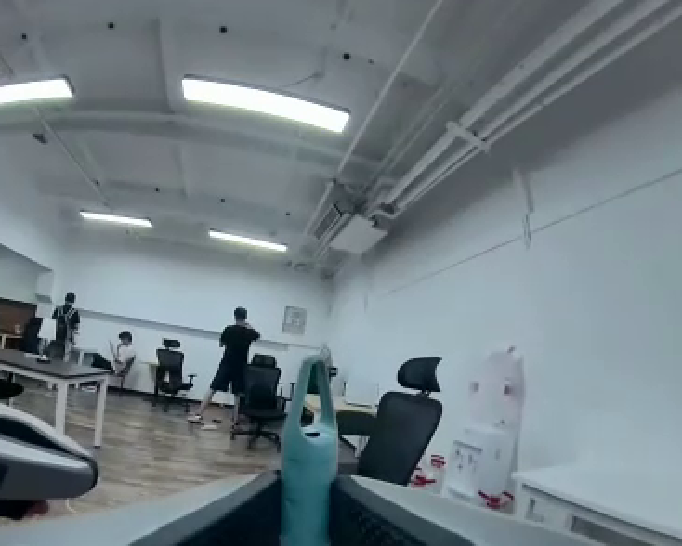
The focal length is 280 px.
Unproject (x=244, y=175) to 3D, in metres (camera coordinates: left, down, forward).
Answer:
(1.210, -1.297, 3.531)

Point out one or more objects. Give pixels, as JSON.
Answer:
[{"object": "broom", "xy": [309, 422]}]

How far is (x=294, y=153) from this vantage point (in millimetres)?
3003

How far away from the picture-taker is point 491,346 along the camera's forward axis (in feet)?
5.997

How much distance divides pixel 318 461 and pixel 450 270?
2.598m

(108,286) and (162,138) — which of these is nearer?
(162,138)

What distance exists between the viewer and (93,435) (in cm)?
181.9

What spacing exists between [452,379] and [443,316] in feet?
1.863

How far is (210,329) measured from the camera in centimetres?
461.7

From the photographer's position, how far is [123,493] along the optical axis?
1.136m

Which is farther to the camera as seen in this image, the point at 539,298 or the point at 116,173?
the point at 116,173

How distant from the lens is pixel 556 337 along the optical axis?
55.29 inches

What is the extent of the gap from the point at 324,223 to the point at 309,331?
2.335m

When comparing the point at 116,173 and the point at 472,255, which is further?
the point at 116,173

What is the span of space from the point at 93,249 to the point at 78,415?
3.341 metres

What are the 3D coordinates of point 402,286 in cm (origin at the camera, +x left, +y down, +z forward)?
(-68.9, 14.5, 316.8)

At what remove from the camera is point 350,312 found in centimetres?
442.7

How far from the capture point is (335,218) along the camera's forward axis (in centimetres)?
343.9
